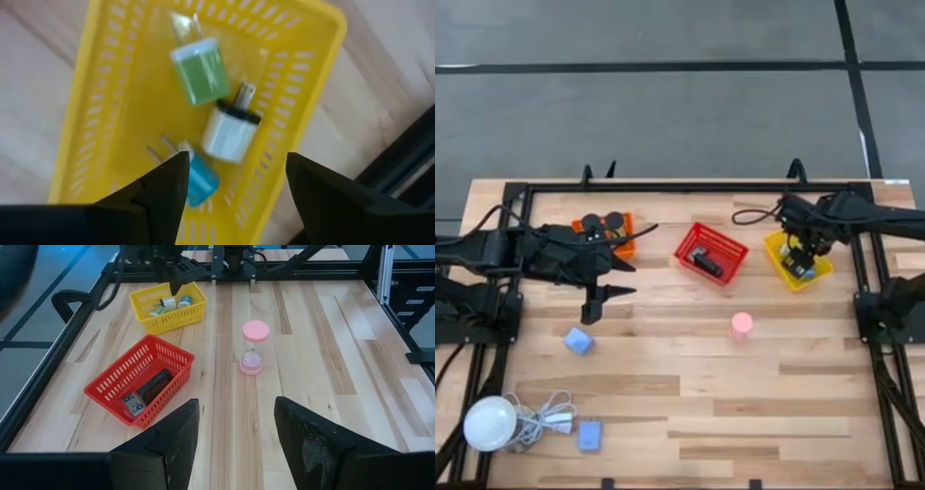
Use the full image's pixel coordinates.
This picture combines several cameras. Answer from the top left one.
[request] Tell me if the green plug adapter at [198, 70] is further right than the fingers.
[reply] no
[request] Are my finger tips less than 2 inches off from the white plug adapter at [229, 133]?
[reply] yes
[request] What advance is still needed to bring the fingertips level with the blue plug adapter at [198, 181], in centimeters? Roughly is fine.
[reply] 3 centimeters
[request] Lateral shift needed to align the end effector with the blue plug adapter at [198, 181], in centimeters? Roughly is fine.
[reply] 2 centimeters left
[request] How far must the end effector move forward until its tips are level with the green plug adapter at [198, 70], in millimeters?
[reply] 33 millimeters
